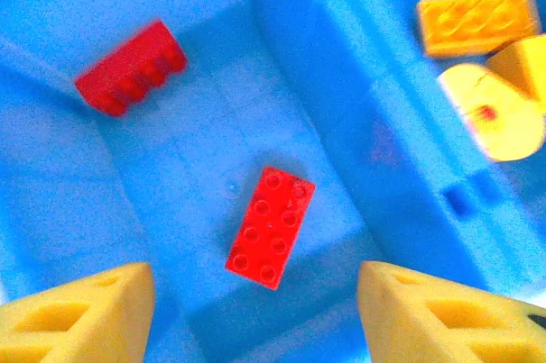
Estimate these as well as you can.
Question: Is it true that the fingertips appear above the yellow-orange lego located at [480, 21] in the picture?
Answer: No

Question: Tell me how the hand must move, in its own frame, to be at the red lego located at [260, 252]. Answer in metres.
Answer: 0.004 to the right, then 0.068 down, then 0.085 forward

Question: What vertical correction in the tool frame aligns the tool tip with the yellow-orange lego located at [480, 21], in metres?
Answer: 0.049 up

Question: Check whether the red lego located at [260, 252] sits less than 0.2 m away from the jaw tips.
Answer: Yes

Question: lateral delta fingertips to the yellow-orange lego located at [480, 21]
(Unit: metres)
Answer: 0.137 to the right

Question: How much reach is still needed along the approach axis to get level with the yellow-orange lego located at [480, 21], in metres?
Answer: 0.154

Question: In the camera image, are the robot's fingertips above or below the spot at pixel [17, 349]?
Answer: Above

